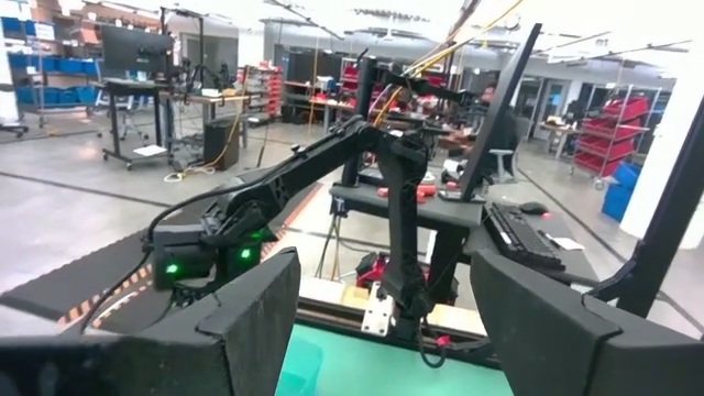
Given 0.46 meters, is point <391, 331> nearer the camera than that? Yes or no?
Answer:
No
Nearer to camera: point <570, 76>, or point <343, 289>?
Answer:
Point <343, 289>
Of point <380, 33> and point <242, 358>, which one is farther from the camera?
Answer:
Point <380, 33>
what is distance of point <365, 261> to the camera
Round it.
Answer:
1.9 meters
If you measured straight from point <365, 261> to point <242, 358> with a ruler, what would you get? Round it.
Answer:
1.8 meters
